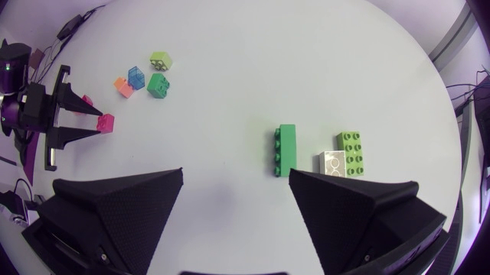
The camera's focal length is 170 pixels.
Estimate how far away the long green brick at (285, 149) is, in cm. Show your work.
Physical size ≈ 6.1 cm
Edge pixels: (285, 124), (285, 176)
Size in the image = 176 − 124 = 52 px
Distance = focal length × physical size ÷ size in the image = 170 × 6.1 ÷ 52 = 19.9 cm
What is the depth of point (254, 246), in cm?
18.9
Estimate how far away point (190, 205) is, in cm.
21.4
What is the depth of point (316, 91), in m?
0.25
